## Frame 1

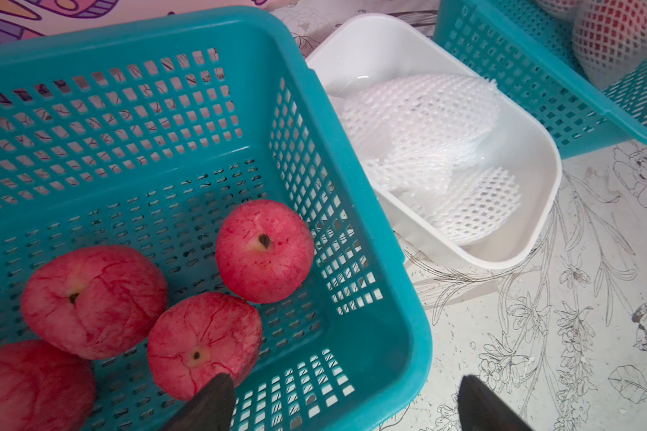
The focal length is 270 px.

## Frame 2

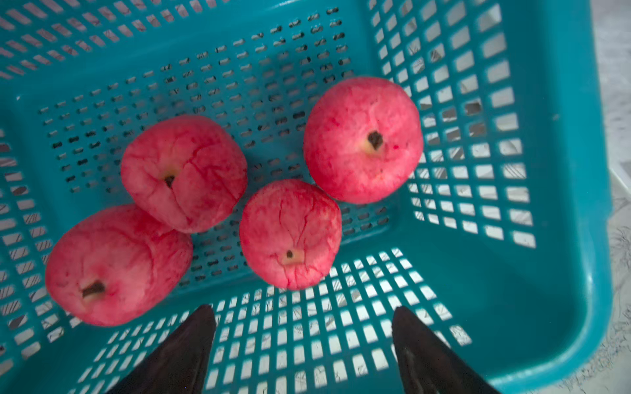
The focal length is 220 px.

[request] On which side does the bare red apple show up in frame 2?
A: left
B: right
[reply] A: left
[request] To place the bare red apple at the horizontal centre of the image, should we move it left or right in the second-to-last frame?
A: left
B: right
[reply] B: right
